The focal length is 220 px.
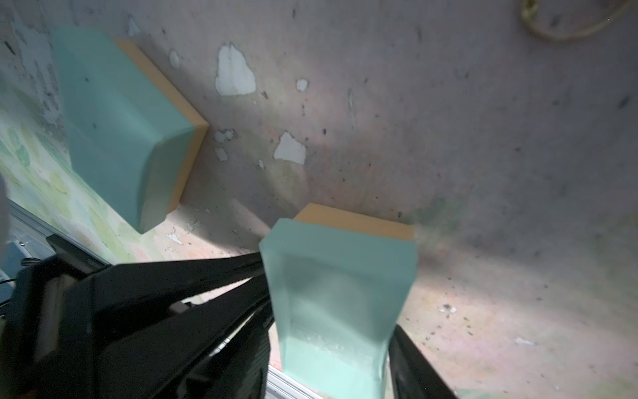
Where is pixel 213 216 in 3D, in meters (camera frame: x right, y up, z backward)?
(-0.070, -0.006, -0.146)

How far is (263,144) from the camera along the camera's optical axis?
0.341 ft

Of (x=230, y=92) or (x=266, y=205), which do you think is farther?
(x=266, y=205)

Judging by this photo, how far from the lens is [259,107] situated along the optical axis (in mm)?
96

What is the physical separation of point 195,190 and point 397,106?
126 millimetres

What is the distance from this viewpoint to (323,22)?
0.236 feet

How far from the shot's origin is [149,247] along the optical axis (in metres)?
0.214

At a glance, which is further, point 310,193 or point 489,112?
point 310,193

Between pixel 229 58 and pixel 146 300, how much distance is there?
0.093m

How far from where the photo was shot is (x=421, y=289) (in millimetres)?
108

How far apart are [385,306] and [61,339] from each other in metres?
0.103

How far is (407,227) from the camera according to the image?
0.093 meters

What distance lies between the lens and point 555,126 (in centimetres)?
6.2

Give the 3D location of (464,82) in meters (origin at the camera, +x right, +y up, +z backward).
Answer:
(0.042, 0.034, -0.065)

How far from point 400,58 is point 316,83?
2.9cm

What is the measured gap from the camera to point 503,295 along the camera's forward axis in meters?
0.092

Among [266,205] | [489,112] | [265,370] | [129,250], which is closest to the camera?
[489,112]
